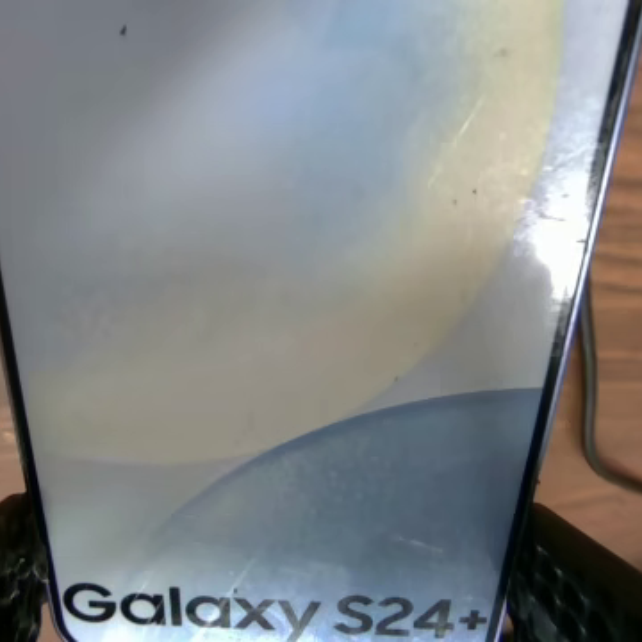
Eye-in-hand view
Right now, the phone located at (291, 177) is 5.9 cm from the gripper tips.
